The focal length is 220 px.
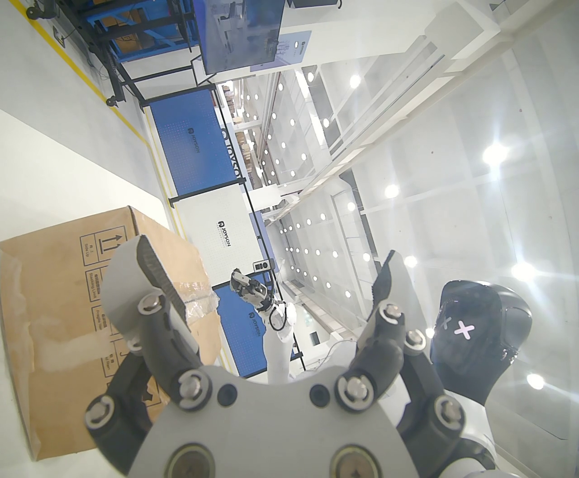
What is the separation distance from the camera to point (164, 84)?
2.628 metres

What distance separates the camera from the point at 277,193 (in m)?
6.325

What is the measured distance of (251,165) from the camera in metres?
7.079

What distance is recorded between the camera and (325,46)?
7.990 ft

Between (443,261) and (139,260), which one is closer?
(139,260)

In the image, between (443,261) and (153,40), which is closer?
(153,40)

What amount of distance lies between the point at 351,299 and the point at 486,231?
4079mm

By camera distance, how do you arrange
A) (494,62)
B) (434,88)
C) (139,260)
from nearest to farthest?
(139,260)
(494,62)
(434,88)

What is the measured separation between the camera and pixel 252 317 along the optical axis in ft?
8.513

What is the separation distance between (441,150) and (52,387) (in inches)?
180.20

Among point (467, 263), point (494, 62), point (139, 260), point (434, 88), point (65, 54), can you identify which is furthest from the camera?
point (467, 263)

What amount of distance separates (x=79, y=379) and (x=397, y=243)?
5268 mm

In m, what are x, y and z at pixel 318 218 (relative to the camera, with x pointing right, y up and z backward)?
(1.337, 0.770, -7.002)

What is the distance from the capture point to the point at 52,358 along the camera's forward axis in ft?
0.646

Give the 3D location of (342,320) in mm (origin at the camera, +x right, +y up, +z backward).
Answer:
(2124, -2499, -6930)

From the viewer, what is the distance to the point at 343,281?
6689mm

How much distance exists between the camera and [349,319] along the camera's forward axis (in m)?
6.688

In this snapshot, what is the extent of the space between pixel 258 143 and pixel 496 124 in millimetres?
5963

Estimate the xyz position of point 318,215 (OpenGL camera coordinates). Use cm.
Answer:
(132.8, 86.6, -695.3)

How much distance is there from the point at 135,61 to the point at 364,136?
3756mm

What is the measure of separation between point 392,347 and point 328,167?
562.5cm

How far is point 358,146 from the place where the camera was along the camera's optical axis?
14.581 ft

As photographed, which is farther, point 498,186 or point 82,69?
point 498,186
